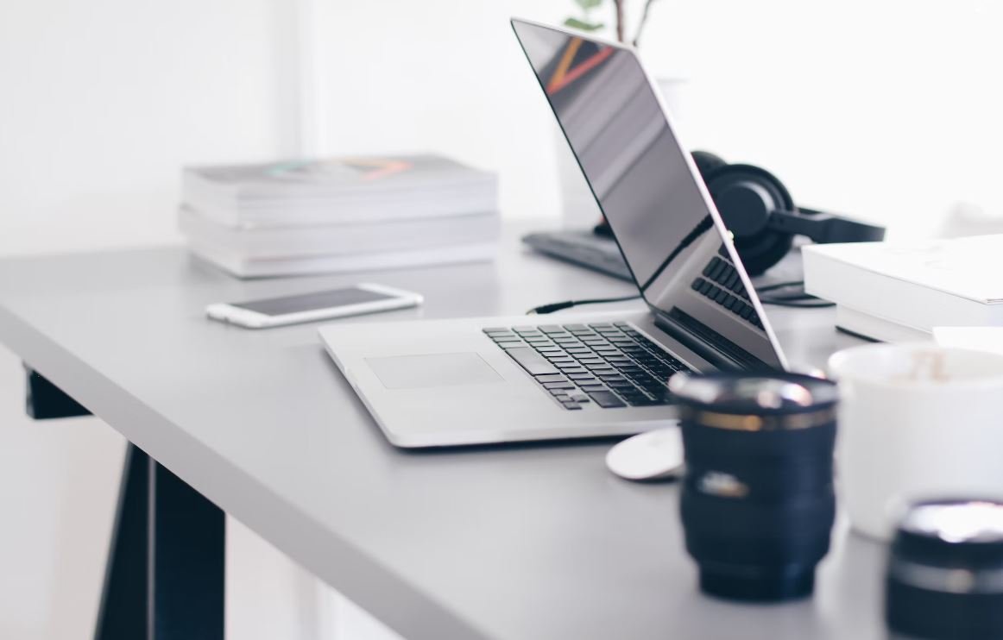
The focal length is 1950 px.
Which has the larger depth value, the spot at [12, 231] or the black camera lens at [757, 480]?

The spot at [12, 231].

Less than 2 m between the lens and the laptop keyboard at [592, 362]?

Yes.

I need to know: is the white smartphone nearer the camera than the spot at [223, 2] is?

Yes.

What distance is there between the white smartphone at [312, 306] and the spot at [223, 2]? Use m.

Approximately 0.62 m.

